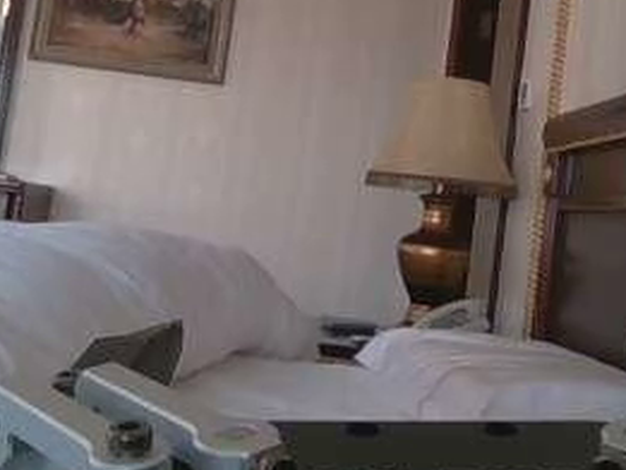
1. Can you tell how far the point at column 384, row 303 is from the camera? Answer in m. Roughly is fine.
3.84
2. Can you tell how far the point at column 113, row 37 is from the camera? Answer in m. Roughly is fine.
3.75
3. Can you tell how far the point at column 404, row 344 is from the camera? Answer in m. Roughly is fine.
1.81
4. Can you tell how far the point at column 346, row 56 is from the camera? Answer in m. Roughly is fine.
3.82
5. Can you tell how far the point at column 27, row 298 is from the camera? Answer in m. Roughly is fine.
1.14
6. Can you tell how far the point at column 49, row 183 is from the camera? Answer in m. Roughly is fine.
3.75
